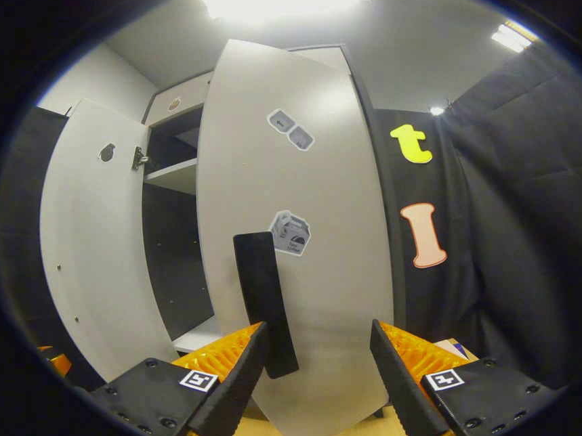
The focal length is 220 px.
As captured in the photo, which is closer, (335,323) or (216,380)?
(216,380)

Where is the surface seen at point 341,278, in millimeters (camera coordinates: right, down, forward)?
(71, 98, 290)

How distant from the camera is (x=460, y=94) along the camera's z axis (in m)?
0.732

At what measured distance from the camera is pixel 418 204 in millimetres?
859

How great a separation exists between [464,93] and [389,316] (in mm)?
1216

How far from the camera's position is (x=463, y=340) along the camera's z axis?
2.178 ft

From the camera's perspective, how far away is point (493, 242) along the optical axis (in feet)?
2.022

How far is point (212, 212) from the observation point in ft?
1.021

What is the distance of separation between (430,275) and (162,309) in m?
1.010

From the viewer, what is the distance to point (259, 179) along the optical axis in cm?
31.2

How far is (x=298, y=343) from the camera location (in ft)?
0.924

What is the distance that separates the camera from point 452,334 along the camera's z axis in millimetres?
720

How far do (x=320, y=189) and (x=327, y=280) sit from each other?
0.487ft

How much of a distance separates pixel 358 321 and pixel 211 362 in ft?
0.845

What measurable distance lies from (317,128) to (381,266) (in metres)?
0.259

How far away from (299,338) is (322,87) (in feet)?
1.588

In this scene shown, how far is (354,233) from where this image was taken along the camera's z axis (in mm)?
296

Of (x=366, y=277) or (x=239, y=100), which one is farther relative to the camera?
(x=239, y=100)

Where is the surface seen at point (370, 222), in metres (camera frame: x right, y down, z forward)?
(0.114, 0.006, 0.295)

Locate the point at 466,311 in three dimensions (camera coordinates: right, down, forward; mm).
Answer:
(848, 514, 702)

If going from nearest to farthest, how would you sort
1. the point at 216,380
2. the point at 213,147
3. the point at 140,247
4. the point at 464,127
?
the point at 216,380 → the point at 213,147 → the point at 140,247 → the point at 464,127

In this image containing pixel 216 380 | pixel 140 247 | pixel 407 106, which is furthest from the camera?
pixel 407 106

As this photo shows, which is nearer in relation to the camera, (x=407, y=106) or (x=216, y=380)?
(x=216, y=380)
